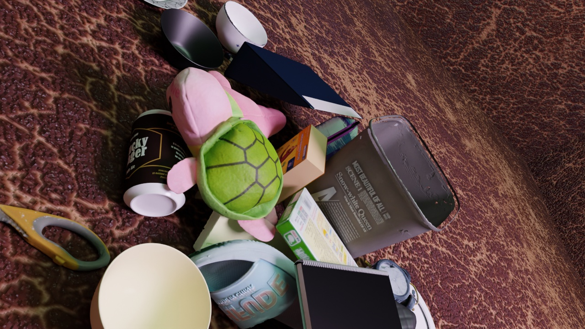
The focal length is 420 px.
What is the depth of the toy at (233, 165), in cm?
54.0
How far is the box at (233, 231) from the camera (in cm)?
61.2
